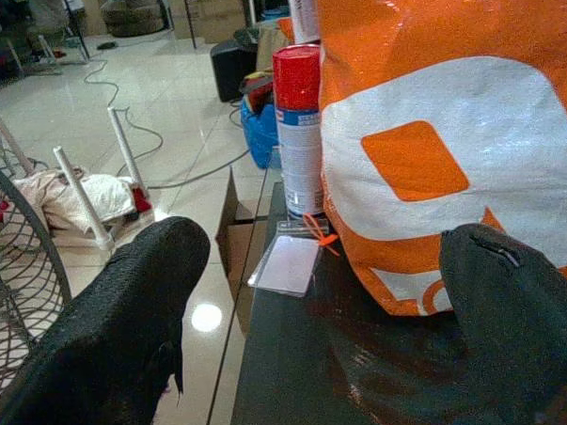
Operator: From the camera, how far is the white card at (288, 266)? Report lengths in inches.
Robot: Approx. 15.5 inches
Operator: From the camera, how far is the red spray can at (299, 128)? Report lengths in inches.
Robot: Approx. 15.0 inches
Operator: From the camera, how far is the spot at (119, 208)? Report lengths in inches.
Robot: Approx. 51.5 inches
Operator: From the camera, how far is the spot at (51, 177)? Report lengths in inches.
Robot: Approx. 50.2 inches
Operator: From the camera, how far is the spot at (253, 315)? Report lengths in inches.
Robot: Approx. 13.9 inches
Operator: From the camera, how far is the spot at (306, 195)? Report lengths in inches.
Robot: Approx. 16.9 inches
